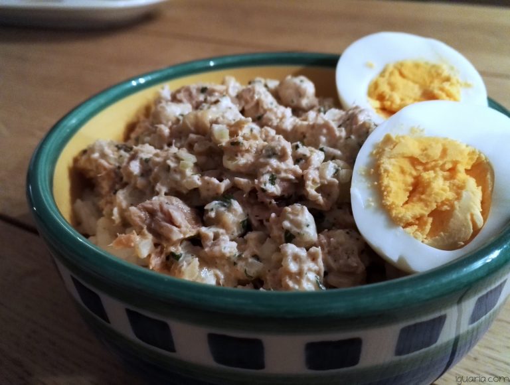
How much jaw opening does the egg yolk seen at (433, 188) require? 29 mm
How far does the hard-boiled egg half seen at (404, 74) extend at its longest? 51 mm
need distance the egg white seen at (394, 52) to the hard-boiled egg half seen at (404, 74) 12 mm
